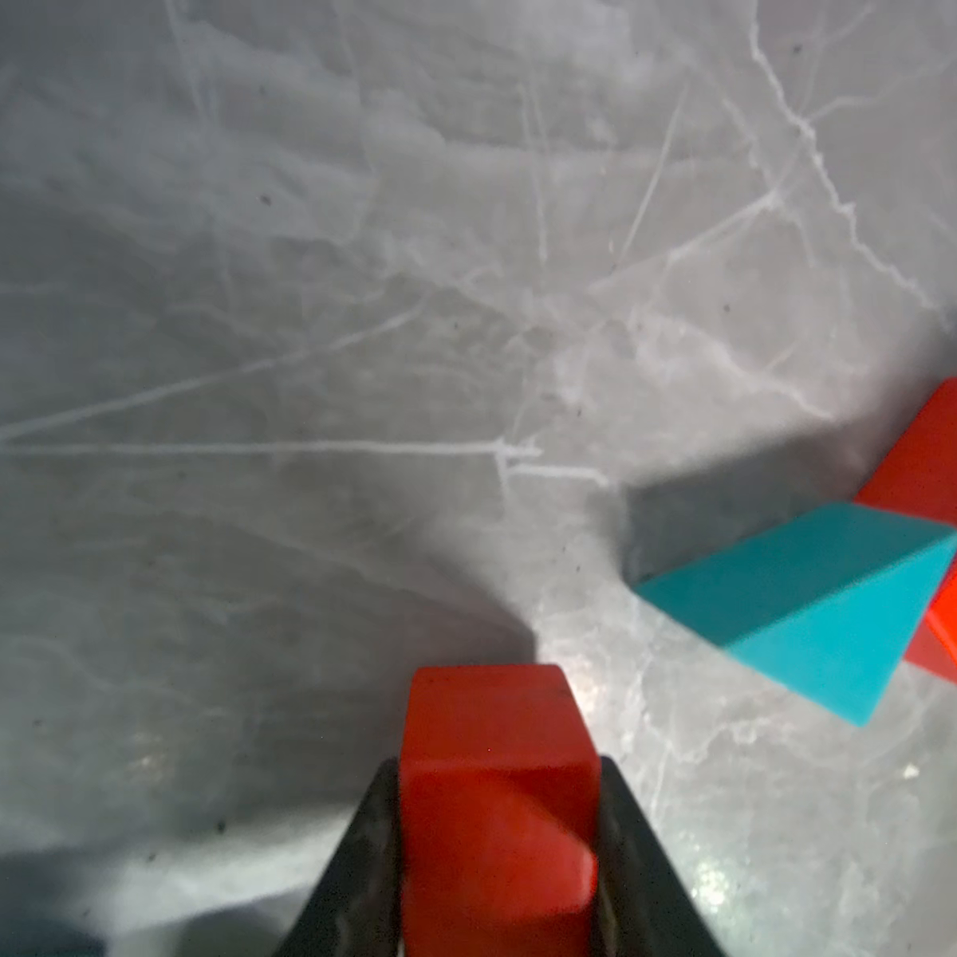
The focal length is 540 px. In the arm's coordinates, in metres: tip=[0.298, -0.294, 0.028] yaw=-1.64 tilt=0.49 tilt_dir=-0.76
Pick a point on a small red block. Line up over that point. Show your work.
Small red block: pixel (486, 712)
Spot straight below the gripper: (514, 783)
Offset right in the image ≈ -0.006 m
Offset up in the image ≈ 0.017 m
Image right, in the arm's axes = (cos(yaw), sin(yaw)) = (cos(-1.64), sin(-1.64)) = (-0.069, -0.998)
Image up, in the arm's axes = (-sin(yaw), cos(yaw)) = (0.998, -0.069)
Move = offset right × image right + offset up × image up = -0.006 × (-0.069, -0.998) + 0.017 × (0.998, -0.069) = (0.017, 0.005) m
Goal = tip + move = (0.298, -0.294) + (0.017, 0.005) = (0.315, -0.289) m
Distance to move = √(0.017² + 0.005²) = 0.018 m
Lined up before moving (within 0.02 m)? 0.018 < 0.02, so yes
